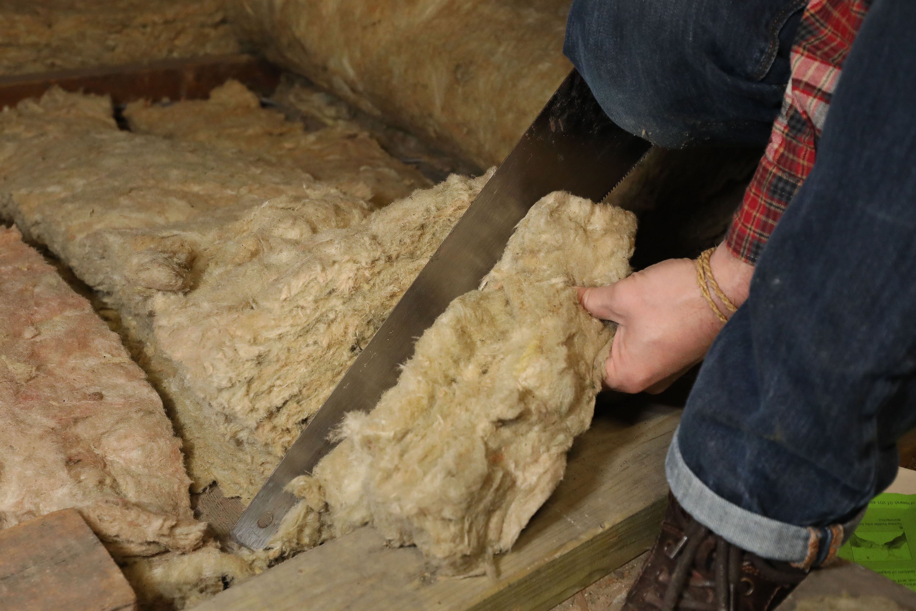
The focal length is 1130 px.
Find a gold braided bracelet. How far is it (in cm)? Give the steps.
Position in the image: (711, 282)
Endpoints: (700, 254), (726, 321)
Size in pixels = √((726 − 700)² + (321 − 254)²) = 72 px
Real size ≈ 6.0 cm
Distance = focal length × real size ÷ size in pixels = 1130 × 6.0 ÷ 72 = 94.2 cm
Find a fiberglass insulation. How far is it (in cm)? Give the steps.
Position in the image: (480, 401)
Endpoints: (293, 547), (626, 212)
Size in pixels = √((626 − 293)² + (547 − 212)²) = 472 px
Real size ≈ 39.4 cm
Distance = focal length × real size ÷ size in pixels = 1130 × 39.4 ÷ 472 = 94.3 cm
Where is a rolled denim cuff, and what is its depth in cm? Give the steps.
Position in the image: (751, 522)
Endpoints: (669, 484), (834, 555)
Size in pixels = √((834 − 669)² + (555 − 484)²) = 180 px
Real size ≈ 13.5 cm
Distance = focal length × real size ÷ size in pixels = 1130 × 13.5 ÷ 180 = 84.8 cm
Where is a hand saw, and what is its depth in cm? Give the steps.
Position in the image: (459, 268)
Endpoints: (232, 532), (598, 107)
Size in pixels = √((598 − 232)² + (532 − 107)²) = 561 px
Real size ≈ 52.4 cm
Distance = focal length × real size ÷ size in pixels = 1130 × 52.4 ÷ 561 = 105.5 cm
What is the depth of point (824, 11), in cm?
83.1
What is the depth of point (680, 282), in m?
0.94
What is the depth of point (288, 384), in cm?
106.0
